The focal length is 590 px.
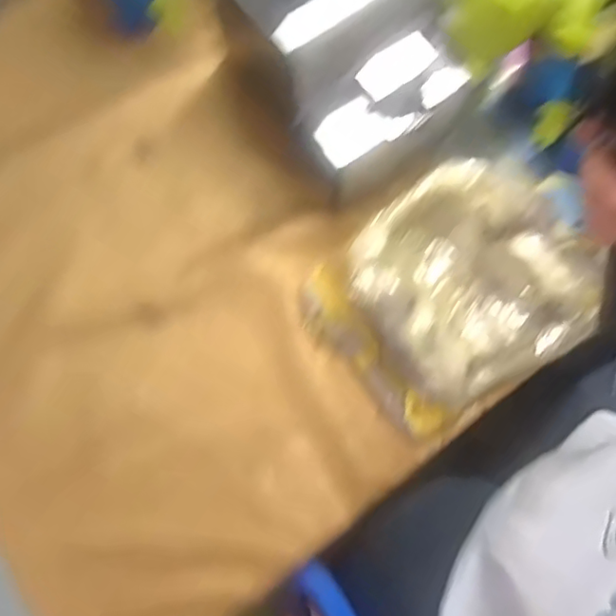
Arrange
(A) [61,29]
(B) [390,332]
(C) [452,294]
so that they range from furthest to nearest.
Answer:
(A) [61,29], (C) [452,294], (B) [390,332]

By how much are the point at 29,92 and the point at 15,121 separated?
0.029 meters

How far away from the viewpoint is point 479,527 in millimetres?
420

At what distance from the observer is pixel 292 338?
467 mm

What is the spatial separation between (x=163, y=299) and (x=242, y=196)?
0.106 m

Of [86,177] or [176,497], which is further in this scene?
[86,177]

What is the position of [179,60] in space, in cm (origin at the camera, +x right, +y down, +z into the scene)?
(-11.5, -22.3, 53.3)

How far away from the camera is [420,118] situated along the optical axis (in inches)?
16.92

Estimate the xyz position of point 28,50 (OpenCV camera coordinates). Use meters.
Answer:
(-0.248, -0.228, 0.528)

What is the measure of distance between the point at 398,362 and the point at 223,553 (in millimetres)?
190

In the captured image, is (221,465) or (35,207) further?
(35,207)

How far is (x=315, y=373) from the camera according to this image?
460mm

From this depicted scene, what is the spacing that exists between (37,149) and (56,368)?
20.7 cm

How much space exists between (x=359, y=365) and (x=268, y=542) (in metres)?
0.147

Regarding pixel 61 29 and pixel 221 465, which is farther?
pixel 61 29

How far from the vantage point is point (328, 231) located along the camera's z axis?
0.482 m

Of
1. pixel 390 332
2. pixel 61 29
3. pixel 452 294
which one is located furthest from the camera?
pixel 61 29

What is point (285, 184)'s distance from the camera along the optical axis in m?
0.482

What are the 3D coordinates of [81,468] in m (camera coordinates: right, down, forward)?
(-0.169, 0.119, 0.440)

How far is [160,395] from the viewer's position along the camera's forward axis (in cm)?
45.7

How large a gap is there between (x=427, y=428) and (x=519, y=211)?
177 mm

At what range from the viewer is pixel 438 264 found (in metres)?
0.462

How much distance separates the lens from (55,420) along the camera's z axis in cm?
45.6
